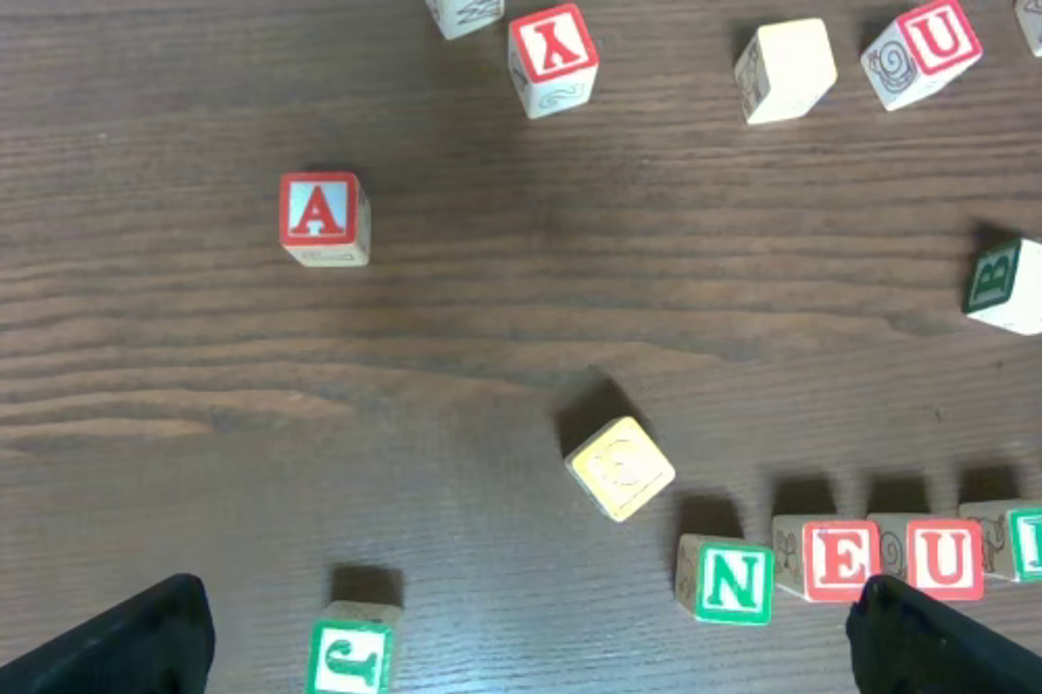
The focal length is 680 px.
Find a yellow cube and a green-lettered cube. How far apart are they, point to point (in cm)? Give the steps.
Yellow cube: pixel (619, 467), depth ≈ 26.0 cm
Green-lettered cube: pixel (351, 661), depth ≈ 24.8 cm
Gap in the image plane ≈ 12.2 cm
Depth gap = 26.0 − 24.8 = 1.2 cm
Total distance = √(gap in the image plane² + depth gap²) = √(12.2² + 1.2²) = 12.3 cm
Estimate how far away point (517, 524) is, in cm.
28.6
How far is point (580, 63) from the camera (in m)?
0.28
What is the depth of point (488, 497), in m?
0.29
